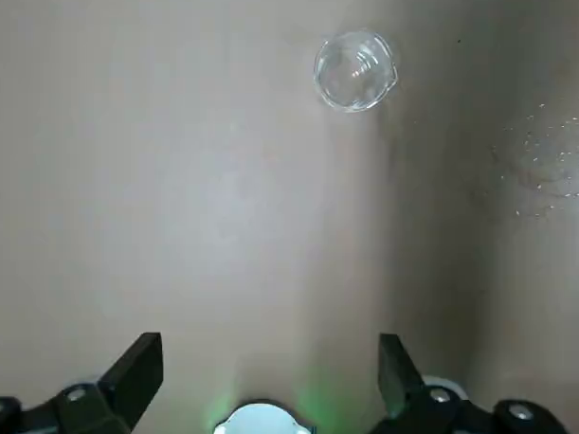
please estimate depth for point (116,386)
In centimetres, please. 10.6
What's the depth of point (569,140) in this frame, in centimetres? 54.8
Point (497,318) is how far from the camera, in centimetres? 63.6
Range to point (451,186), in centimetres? 57.6
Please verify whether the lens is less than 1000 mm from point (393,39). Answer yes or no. Yes
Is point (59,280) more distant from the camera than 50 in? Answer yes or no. No
